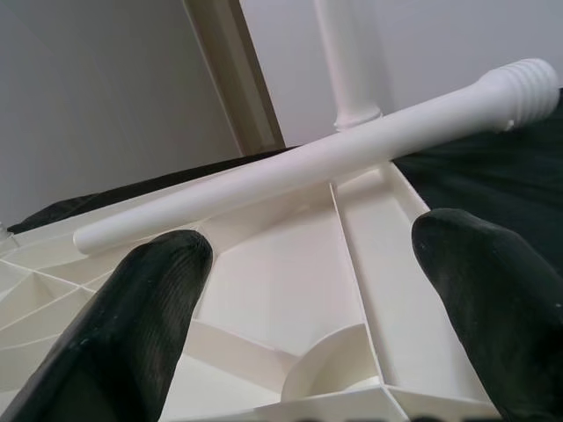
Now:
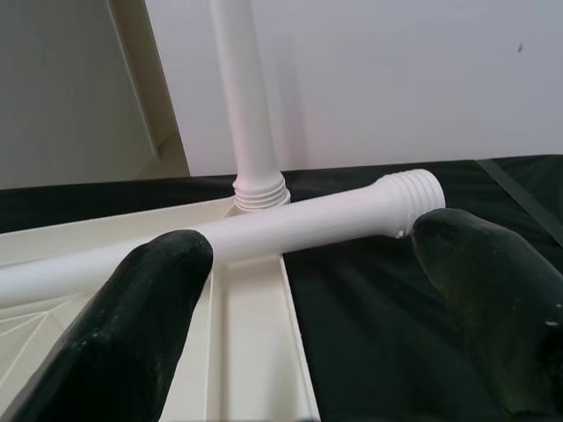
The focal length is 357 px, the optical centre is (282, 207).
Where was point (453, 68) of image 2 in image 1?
out of view
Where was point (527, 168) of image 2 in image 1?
out of view
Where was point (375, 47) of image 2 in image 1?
out of view
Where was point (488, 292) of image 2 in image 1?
on the gripper
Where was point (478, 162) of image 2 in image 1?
out of view
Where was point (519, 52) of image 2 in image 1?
out of view
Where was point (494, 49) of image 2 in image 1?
out of view
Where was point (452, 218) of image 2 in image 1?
on the gripper
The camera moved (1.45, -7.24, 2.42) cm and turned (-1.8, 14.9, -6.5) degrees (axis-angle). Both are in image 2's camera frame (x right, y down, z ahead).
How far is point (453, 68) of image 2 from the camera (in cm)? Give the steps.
In image 1: out of view, so can't triangulate
Depth ≈ 45.5 cm
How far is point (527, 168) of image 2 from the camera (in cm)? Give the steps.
In image 1: out of view, so can't triangulate
Depth ≈ 44.9 cm
